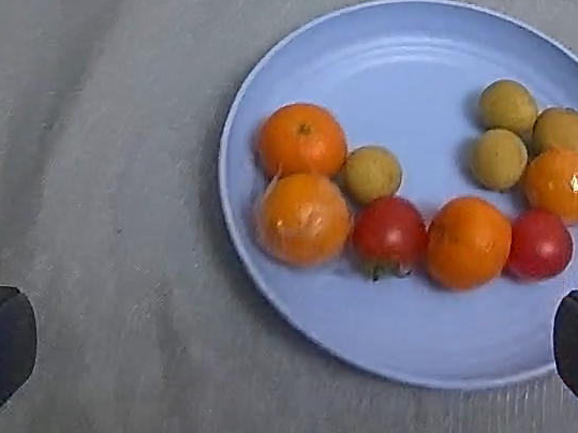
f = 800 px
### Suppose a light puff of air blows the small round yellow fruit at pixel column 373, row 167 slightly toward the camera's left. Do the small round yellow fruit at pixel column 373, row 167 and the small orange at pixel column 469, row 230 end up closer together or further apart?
Further apart.

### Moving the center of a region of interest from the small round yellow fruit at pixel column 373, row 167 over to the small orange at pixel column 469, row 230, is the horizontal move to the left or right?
Right.

